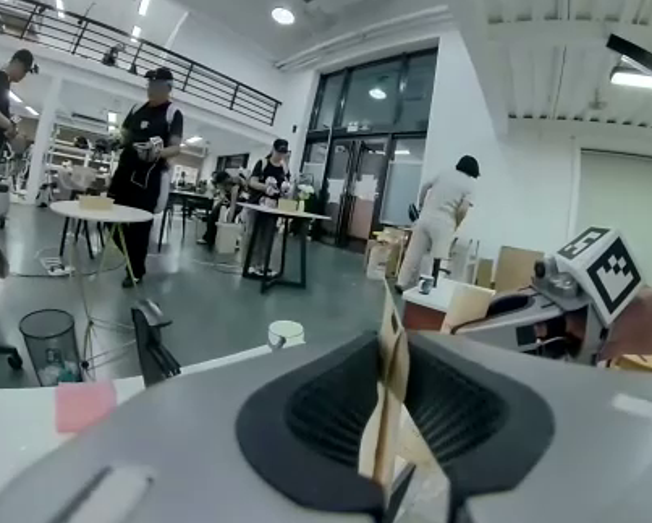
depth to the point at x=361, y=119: 483.7 cm
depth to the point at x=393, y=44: 366.0 cm
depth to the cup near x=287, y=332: 53.0 cm
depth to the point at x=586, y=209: 201.3 cm
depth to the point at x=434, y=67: 351.1 cm
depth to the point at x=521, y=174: 254.0 cm
